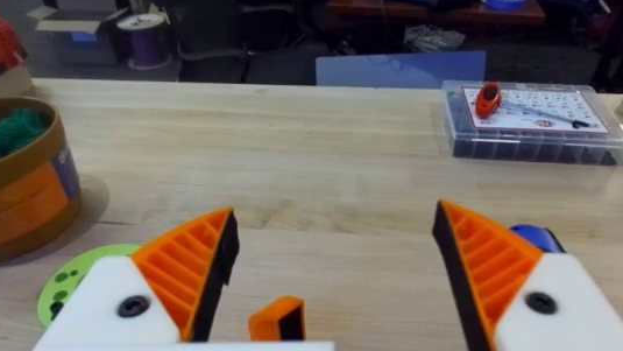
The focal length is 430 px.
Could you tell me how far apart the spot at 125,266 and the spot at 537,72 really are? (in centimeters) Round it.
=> About 290 cm
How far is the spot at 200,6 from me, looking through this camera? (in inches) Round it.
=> About 71 in
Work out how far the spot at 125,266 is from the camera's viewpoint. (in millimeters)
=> About 135 mm
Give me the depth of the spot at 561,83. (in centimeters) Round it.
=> About 244 cm
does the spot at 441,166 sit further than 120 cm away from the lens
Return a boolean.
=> False
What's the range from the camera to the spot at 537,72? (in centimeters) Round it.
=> About 256 cm
